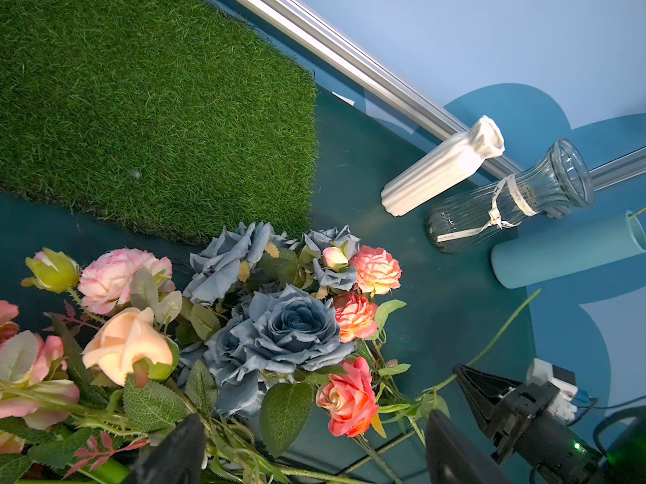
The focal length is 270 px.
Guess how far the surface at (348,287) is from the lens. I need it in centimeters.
29.7 centimeters

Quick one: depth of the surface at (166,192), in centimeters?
29.3 centimeters

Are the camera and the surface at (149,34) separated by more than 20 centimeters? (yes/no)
yes

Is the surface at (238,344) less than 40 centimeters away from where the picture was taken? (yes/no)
yes

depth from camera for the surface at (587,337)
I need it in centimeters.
57.9 centimeters

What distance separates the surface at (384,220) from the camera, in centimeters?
47.2 centimeters

